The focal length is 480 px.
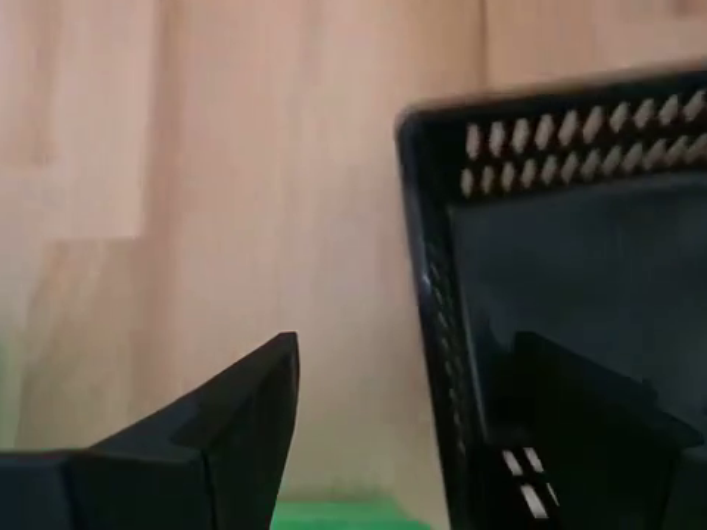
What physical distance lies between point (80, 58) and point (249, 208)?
0.106 meters

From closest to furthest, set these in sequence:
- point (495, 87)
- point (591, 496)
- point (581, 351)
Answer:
point (591, 496) < point (581, 351) < point (495, 87)

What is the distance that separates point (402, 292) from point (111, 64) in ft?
0.520

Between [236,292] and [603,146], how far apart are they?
13.6 centimetres

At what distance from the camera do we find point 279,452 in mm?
86

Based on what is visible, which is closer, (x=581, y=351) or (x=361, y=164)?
(x=581, y=351)

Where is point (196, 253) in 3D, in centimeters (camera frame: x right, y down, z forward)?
(-6.1, -0.4, 18.6)

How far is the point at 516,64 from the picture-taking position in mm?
182

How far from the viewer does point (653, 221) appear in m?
0.166

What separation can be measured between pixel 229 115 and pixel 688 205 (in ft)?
0.580

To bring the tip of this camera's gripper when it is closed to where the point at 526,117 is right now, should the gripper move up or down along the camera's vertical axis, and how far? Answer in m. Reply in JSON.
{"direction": "up", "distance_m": 0.060}

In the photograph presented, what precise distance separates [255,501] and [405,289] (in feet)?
0.354

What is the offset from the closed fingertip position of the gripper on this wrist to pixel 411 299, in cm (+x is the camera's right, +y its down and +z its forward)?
(0.8, -0.7, 6.3)

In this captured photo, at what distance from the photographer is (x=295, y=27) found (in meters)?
0.197

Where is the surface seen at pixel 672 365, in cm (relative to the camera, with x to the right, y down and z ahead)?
(10.8, 3.4, 15.7)

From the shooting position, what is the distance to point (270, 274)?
18.0 centimetres

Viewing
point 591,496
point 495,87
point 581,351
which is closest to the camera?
point 591,496

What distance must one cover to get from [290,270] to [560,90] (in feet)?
0.352

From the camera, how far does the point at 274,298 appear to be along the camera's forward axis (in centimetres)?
17.9

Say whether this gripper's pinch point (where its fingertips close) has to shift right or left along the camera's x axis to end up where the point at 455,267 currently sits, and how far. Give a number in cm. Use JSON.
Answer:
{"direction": "right", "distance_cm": 2.4}

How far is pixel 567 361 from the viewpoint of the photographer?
87 millimetres

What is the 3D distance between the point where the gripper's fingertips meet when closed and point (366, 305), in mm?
66

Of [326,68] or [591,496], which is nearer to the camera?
[591,496]

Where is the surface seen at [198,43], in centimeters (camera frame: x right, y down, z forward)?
(-6.5, -9.3, 20.2)

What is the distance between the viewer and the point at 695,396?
0.154 metres

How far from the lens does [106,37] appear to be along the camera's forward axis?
208mm
